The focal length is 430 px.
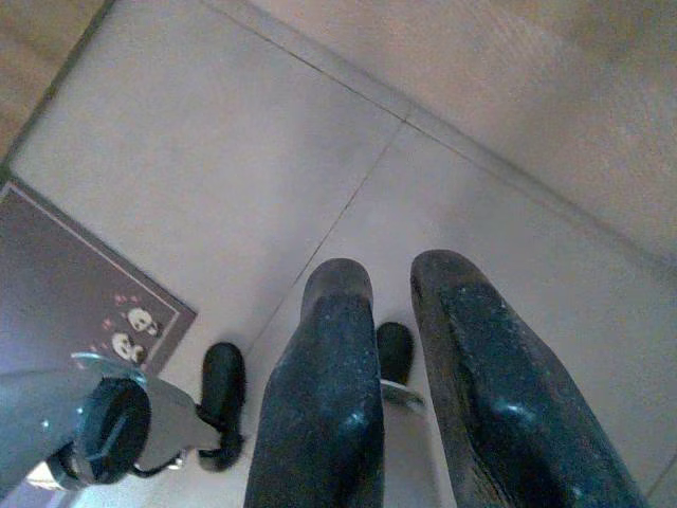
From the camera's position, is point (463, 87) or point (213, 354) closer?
point (463, 87)

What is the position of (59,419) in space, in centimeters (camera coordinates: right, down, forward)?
(-19.8, 12.4, 30.1)

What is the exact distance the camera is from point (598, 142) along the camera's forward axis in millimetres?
431

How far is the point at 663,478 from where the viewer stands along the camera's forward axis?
0.591 m

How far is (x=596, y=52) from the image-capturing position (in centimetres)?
33.2

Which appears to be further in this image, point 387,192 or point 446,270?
point 387,192

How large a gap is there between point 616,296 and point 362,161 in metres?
0.421

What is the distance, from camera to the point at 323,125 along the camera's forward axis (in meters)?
0.669

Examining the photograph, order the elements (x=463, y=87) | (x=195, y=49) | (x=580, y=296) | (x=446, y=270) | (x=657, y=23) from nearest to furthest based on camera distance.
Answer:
(x=446, y=270) < (x=657, y=23) < (x=463, y=87) < (x=580, y=296) < (x=195, y=49)

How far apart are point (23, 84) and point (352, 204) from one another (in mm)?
573

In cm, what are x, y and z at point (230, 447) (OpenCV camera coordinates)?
(-15.8, 29.4, 62.0)

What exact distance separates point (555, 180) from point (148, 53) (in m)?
0.692

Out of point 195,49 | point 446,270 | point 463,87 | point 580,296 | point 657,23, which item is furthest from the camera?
point 195,49

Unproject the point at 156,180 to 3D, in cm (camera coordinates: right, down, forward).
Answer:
(-30.7, -11.1, 71.7)

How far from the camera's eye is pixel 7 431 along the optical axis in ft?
0.909

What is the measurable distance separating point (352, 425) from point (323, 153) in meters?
0.647

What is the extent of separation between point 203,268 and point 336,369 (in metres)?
0.669

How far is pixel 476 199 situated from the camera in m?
0.639

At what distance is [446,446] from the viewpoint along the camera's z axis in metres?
0.074

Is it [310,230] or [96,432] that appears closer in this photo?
[96,432]

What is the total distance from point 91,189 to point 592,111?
74.5cm

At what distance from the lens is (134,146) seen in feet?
2.389

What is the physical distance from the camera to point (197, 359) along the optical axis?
2.236 feet
